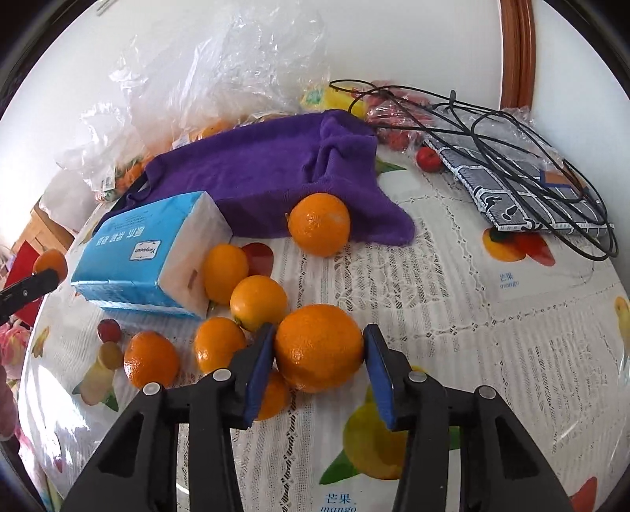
Query: For a loop over y counting down from height-1 in top-left-origin pixel coordinates, which is reached first, the orange at (318, 345) or the blue tissue pack at (143, 262)?
Result: the orange
Query: Panning a tight window horizontally from the blue tissue pack at (143, 262) toward the orange at (318, 345): is that a pan to the left or right?
Result: right
Query: Does a tool sliding straight from the orange at (318, 345) to the blue tissue pack at (143, 262) move toward the image's right edge?
Result: no
